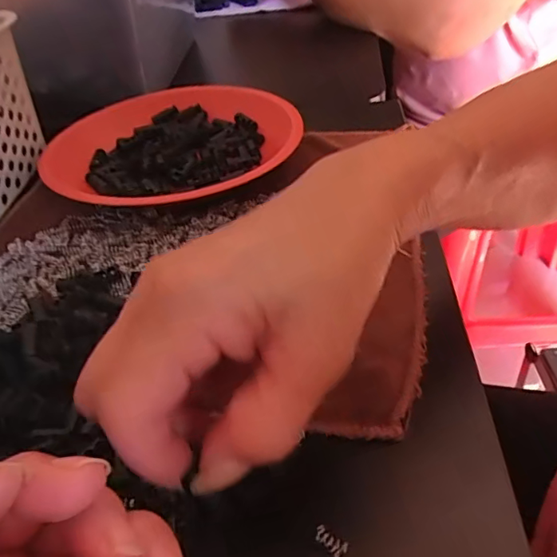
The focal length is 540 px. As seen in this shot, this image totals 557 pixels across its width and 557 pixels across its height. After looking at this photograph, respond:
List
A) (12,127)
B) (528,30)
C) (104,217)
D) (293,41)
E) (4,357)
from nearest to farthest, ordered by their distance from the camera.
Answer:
(4,357) < (12,127) < (104,217) < (528,30) < (293,41)

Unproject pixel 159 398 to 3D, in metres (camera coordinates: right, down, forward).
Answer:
(-0.036, 0.036, 0.160)

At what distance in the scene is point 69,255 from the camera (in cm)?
35.6

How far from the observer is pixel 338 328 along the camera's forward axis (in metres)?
0.172

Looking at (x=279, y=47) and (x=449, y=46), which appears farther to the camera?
(x=279, y=47)

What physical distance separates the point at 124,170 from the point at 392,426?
0.284 m

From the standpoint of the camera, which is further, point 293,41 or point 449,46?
point 293,41

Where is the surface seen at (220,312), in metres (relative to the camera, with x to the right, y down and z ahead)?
(-0.017, 0.010, 0.160)

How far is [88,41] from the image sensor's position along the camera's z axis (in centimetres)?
59.0

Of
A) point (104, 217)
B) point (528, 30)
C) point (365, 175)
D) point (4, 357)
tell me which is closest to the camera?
point (365, 175)

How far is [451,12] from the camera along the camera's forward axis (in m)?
0.579

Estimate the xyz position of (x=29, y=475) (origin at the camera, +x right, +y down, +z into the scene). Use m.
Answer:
(-0.065, 0.051, 0.139)

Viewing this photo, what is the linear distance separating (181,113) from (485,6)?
360 millimetres

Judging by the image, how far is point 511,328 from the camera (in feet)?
3.424

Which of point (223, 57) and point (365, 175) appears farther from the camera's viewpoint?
point (223, 57)

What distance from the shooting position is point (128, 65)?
646 mm

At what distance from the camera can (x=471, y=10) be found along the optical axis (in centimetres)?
58.2

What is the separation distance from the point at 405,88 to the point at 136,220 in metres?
0.622

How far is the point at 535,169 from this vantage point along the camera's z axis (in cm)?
24.3

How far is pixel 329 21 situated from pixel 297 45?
0.054m

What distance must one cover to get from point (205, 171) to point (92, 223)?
8.9 centimetres

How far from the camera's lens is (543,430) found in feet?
1.607

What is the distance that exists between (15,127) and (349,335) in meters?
0.251
